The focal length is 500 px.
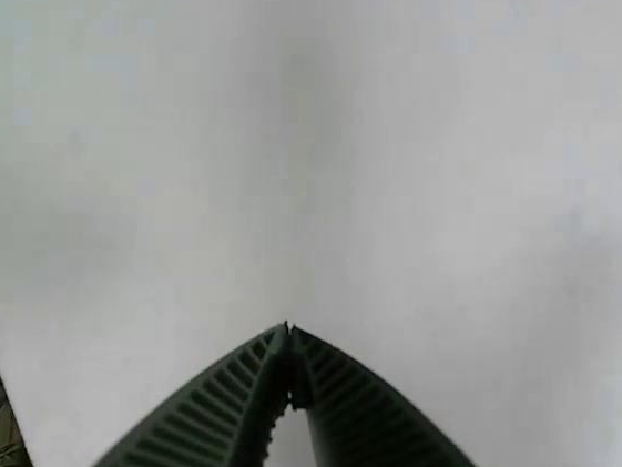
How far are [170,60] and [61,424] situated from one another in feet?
0.644

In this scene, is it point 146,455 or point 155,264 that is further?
point 155,264

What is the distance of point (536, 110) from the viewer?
251 mm

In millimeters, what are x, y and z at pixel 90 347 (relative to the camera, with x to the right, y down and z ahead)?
(-113, 58, 258)

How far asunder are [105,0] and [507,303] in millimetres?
266

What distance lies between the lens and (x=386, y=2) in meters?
0.265

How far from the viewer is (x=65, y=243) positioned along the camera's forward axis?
0.264 m

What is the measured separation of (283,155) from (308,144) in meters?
0.015

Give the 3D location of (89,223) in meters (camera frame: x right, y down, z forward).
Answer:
(-0.116, -0.005, 0.264)

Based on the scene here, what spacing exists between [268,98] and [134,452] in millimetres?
211

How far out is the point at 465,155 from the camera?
0.252 meters

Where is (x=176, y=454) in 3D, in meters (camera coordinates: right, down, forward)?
(-0.023, 0.037, 0.085)

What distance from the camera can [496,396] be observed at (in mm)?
241

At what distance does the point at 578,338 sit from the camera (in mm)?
239

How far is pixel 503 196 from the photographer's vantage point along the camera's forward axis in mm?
248

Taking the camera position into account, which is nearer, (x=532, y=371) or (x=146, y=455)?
(x=146, y=455)

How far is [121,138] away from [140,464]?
0.716ft

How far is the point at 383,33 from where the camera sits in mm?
263

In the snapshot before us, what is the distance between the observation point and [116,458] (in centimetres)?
8.3

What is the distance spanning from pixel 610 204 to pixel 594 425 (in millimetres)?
105
